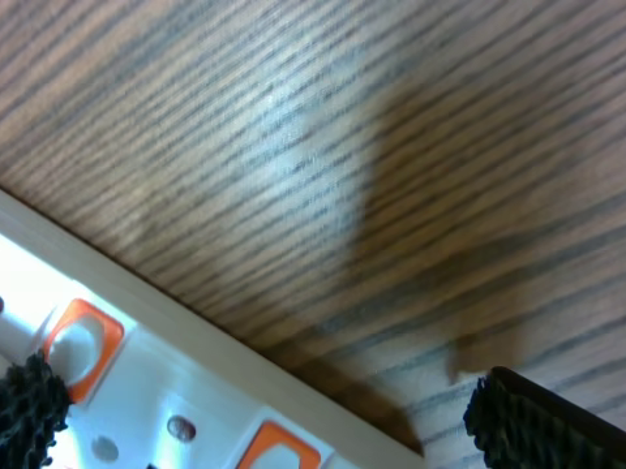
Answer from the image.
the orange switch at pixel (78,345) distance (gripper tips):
4.8 centimetres.
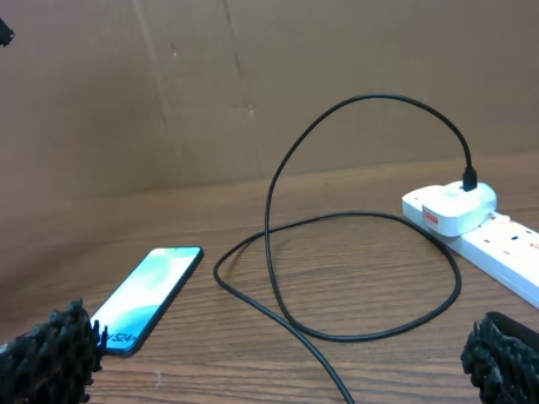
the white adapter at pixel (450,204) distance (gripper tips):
31.5 centimetres.
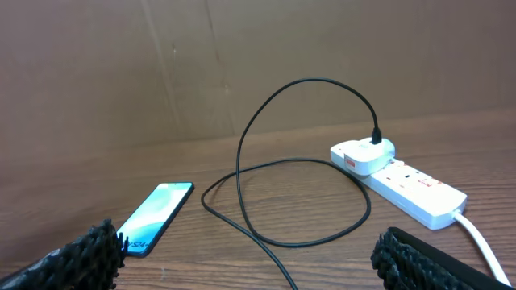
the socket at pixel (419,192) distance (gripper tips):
30.5 centimetres.
